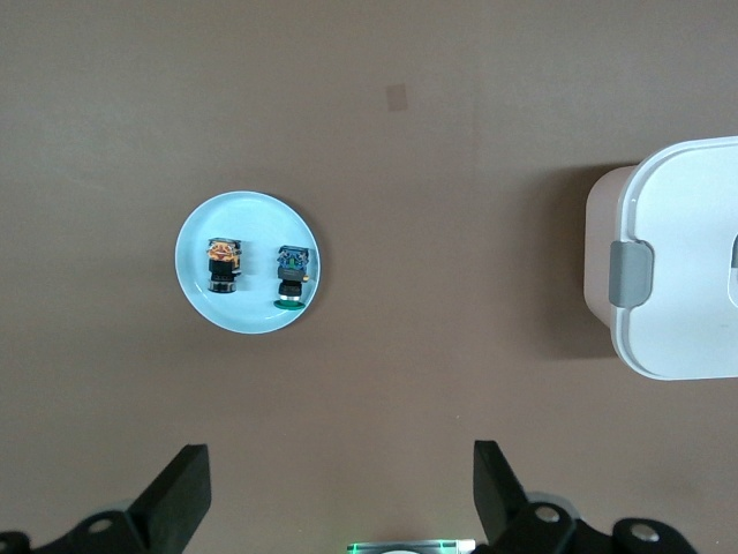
Before approaching the green-capped switch near 293,276, how far must I move horizontally and vertically to be lined up? I need it in centimetres. No need to be exact.
left: 9, then up: 3
After a 20 cm push forward along its pointing axis, is the end effector still shy of the green-capped switch near 293,276? Answer yes or no.
Yes
Looking at the image, is the white box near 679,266 situated on the gripper's left or right?
right
Under 97 cm from my fingertips to the orange switch near 221,266? Answer yes or no.
Yes
how much up/down does the arm need to go, in the gripper frame, to face the white box straight on
I need it in centimetres. No need to be exact.
up: 6
Would moving the gripper 50 cm in its pointing direction leave it still before the white box? Answer yes or no.
No
